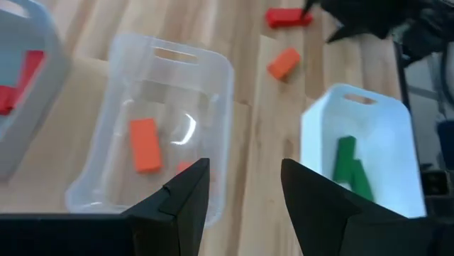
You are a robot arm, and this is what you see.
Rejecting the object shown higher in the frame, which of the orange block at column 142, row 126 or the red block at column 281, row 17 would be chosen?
The orange block
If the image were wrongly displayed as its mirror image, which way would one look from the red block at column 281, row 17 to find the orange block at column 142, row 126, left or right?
Right
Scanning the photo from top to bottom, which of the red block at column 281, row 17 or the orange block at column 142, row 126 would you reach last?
The orange block
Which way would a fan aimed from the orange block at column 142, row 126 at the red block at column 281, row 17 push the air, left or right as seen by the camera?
Right
